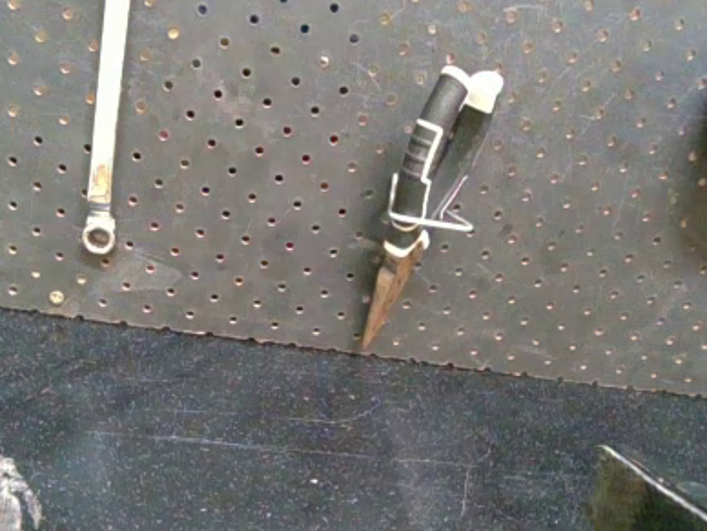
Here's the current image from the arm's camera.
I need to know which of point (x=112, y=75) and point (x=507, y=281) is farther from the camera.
Point (x=507, y=281).

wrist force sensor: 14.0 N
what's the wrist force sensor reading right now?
14.0 N

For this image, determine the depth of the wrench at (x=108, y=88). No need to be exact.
~298 millimeters.

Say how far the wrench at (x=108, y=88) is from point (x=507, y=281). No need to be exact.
~256 millimeters.

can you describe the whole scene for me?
a dark, scratched pegboard full of small holes stands behind a dark speckled surface. a silver wrench with a ring end hangs on the left, and pliers with dark handles and rusty-looking, pointed jaws sit in a wire holder nearer the middle. parts of other things poke in at the bottom corners.

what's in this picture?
a pair of pliers and a long metal wrench hang on a dark pegboard above a dark speckled surface.

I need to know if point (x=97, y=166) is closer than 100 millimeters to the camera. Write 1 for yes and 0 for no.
0

